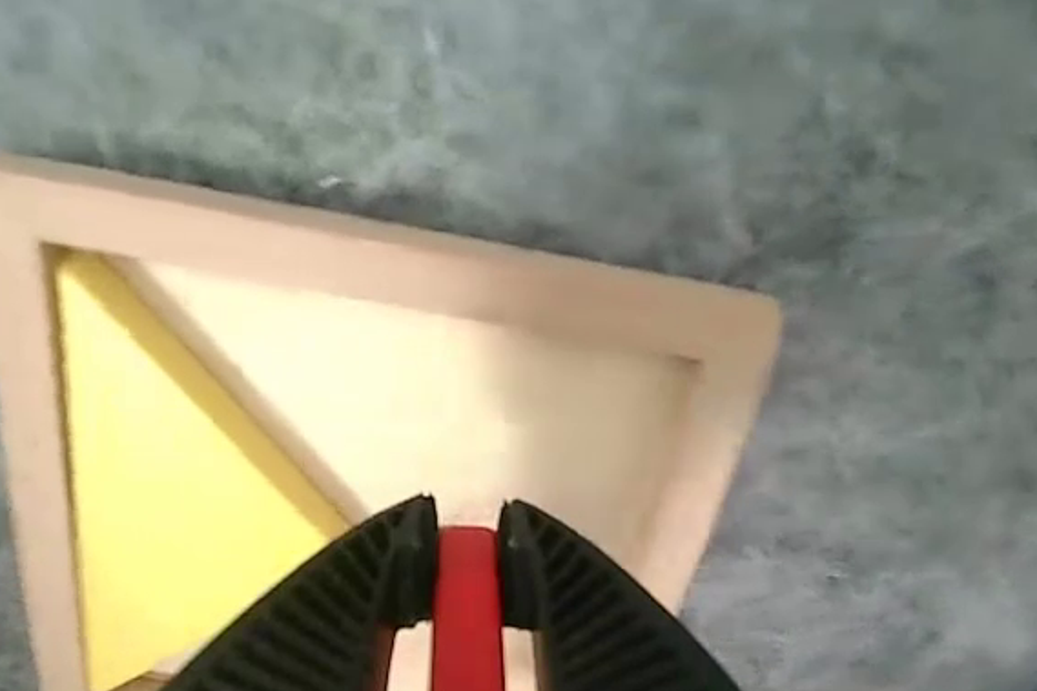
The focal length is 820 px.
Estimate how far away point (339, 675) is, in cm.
8.9
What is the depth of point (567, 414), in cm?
14.6
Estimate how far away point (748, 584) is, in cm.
16.6
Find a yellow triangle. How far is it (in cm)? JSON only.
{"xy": [161, 485], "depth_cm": 14.4}
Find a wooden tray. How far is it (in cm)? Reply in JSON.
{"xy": [737, 367], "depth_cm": 13.3}
